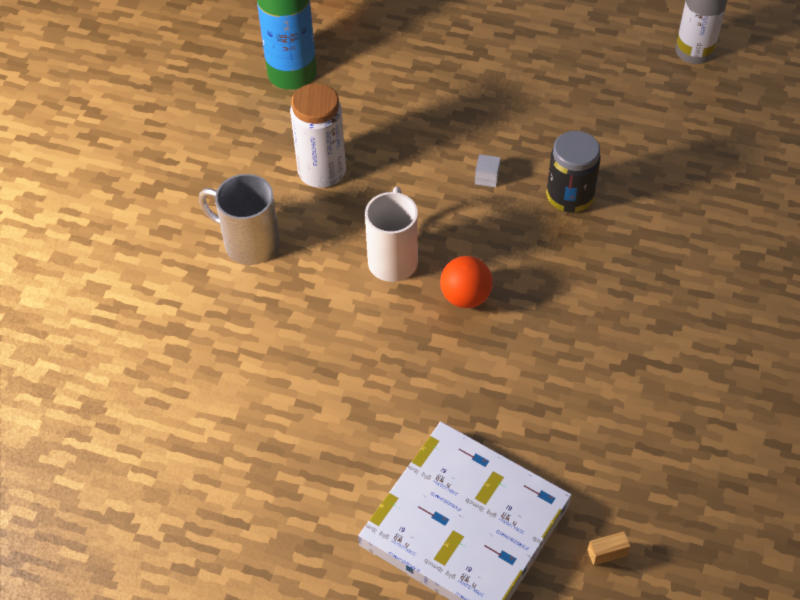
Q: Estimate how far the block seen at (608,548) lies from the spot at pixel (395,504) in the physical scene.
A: 25 centimeters.
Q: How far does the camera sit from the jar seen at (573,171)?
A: 177 centimeters.
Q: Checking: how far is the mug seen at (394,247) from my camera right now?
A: 172 centimeters.
